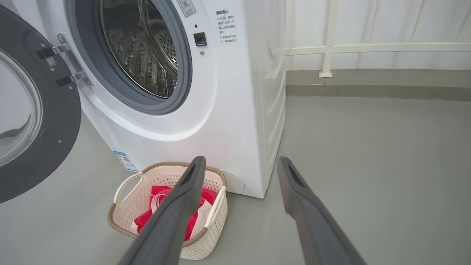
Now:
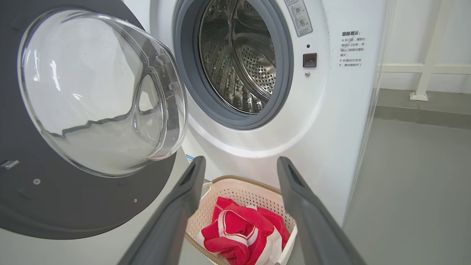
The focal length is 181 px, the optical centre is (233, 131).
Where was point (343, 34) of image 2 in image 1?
[216, 13]
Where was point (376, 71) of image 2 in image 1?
[249, 45]
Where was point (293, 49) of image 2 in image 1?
[185, 30]
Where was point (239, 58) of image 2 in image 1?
[158, 45]
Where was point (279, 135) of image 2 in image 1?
[194, 114]
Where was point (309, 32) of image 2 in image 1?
[193, 13]
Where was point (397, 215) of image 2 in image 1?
[308, 171]
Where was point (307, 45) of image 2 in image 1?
[195, 25]
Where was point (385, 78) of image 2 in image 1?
[300, 60]
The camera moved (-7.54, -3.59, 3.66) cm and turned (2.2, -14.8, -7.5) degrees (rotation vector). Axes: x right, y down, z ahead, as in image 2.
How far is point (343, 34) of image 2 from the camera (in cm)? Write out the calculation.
Same point in image 1: (216, 13)
Lens distortion: small
With the camera's turn undone = (216, 13) rotated by (-2.2, 14.8, 7.5) degrees = (278, 22)
Parallax in x = 278 - 343 = -65 px
Pixels from centre = 278 - 233 = 45 px
Depth = (focal length * move right - pixels from centre * move ahead) / parallax = (181 * (-7.54) - 45 * 3.66) / (-65) = (-1364.74 - 164.7) / (-65) = -1529.44 / (-65) = 23.5 cm
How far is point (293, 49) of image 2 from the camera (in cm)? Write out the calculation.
Same point in image 1: (185, 30)
Lens distortion: small
With the camera's turn undone = (185, 30) rotated by (-2.2, 14.8, 7.5) degrees = (246, 39)
Parallax in x = 246 - 293 = -47 px
Pixels from centre = 246 - 233 = 13 px
Depth = (focal length * move right - pixels from centre * move ahead) / parallax = (181 * (-7.54) - 13 * 3.66) / (-47) = (-1364.74 - 47.58) / (-47) = -1412.32 / (-47) = 30.0 cm
